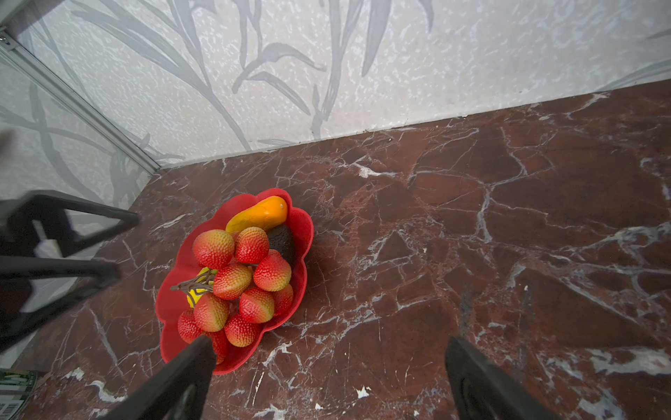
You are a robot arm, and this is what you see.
Q: From the camera, how far is the red fruit bowl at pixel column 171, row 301? (in mm)
A: about 354 millimetres
Q: From the camera, how far is the strawberry at pixel column 213, row 244? (in mm)
A: about 251 millimetres
Q: For alignment with the strawberry at pixel column 213, row 244, would you move the gripper left or right?
A: left
